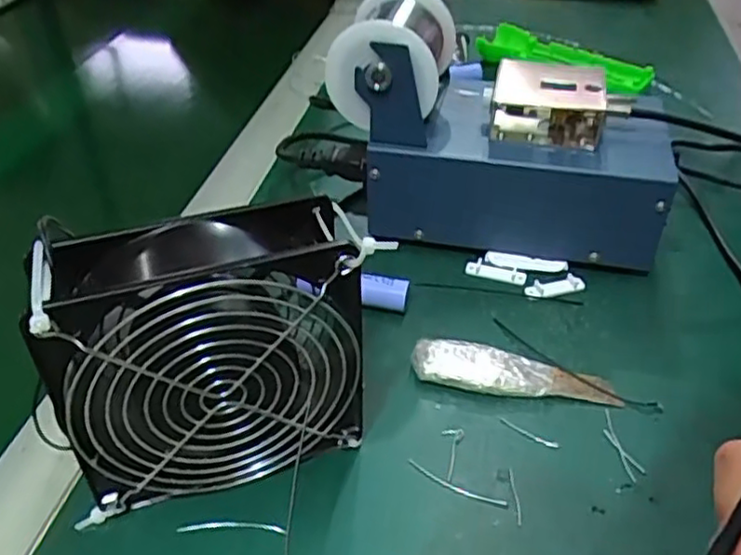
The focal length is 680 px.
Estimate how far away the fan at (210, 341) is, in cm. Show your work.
Edges: (21, 337), (360, 247)
True size: about 14.9 cm
Apparent size = sqrt((360 - 21)^2 + (337 - 247)^2) = 351 px
Depth = focal length * true size / apparent size = 680 * 14.9 / 351 = 28.9 cm
